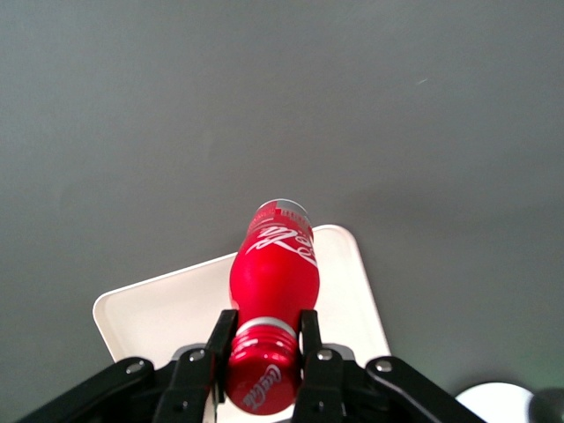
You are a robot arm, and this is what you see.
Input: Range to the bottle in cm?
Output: 16.6
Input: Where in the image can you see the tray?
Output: (168, 309)
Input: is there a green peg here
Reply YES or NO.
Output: NO
